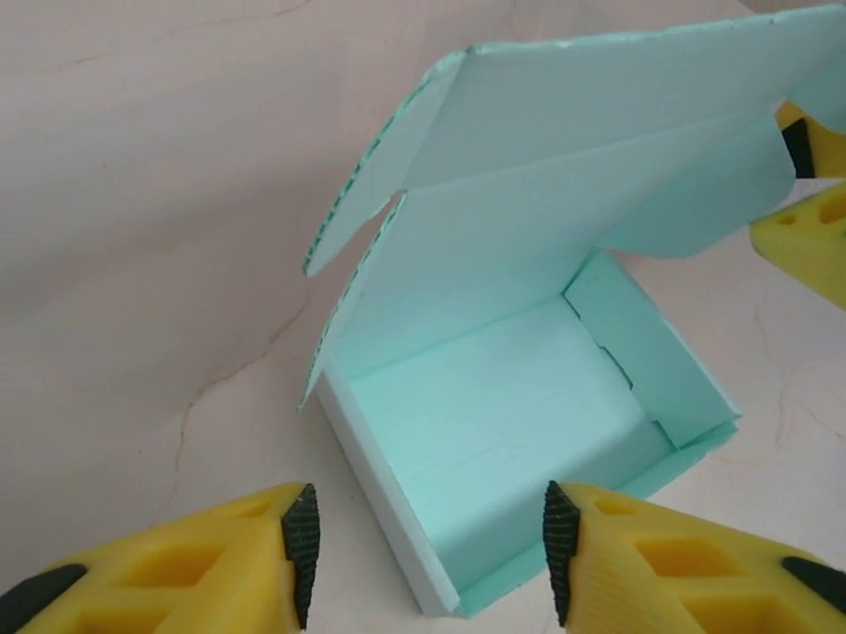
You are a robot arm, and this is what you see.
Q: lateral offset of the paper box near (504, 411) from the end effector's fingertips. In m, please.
right: 0.035
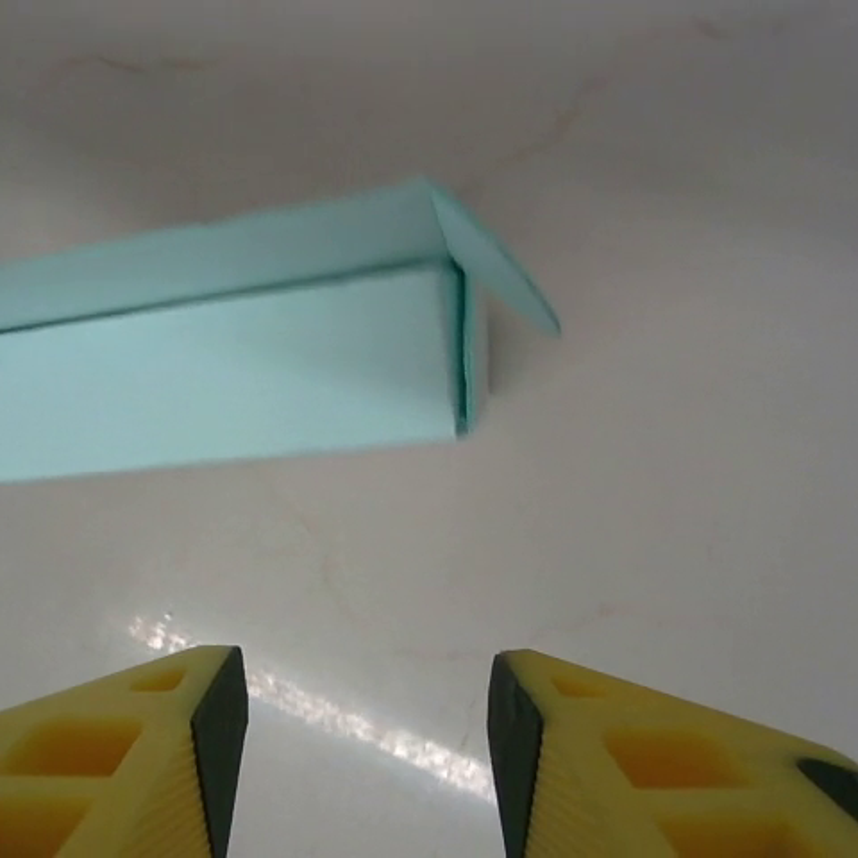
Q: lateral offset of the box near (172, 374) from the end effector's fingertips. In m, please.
left: 0.047
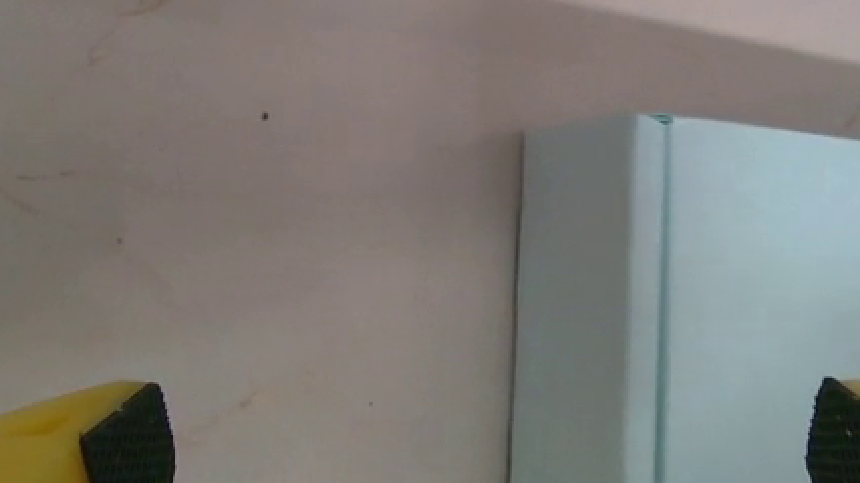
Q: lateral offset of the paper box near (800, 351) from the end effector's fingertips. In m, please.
right: 0.061
